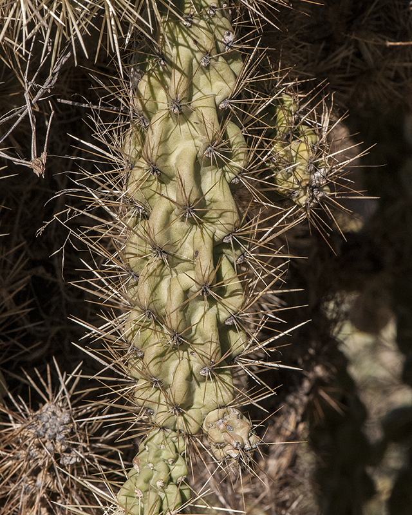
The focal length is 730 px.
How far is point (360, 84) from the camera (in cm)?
39.1
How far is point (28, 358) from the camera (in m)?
0.361
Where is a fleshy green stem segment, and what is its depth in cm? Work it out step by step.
Position in the image: (297, 158)
Edges: (281, 97), (309, 206)
Size in the image = √((309 − 281)² + (206 − 97)²) = 113 px
True size ≈ 4.6 cm
Distance = focal length × true size ÷ size in the image = 730 × 4.6 ÷ 113 = 29.7 cm
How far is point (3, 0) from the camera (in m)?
0.264
